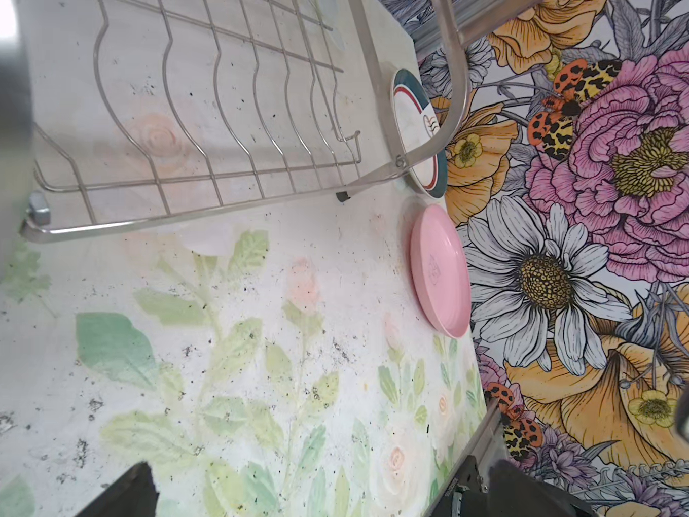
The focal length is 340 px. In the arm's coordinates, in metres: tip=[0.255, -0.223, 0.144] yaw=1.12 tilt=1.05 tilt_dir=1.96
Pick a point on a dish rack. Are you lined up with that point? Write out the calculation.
Dish rack: pixel (169, 114)
Where the gripper would land if lowered straight down: (128, 433)
Gap right in the picture ≈ 0.004 m
Gap up in the picture ≈ 0.192 m
Picture right, in the arm's axes = (cos(yaw), sin(yaw)) = (cos(1.12), sin(1.12)) = (0.436, 0.900)
Picture up, in the arm's axes = (-sin(yaw), cos(yaw)) = (-0.900, 0.436)
Move = gap right × picture right + gap up × picture up = 0.004 × (0.436, 0.900) + 0.192 × (-0.900, 0.436) = (-0.171, 0.087) m
Target = tip + move = (0.255, -0.223) + (-0.171, 0.087) = (0.084, -0.136) m
Distance to move = √((-0.171)² + 0.087²) = 0.192 m
Lined up (within 0.02 m)? 0.192 ≥ 0.02, so no
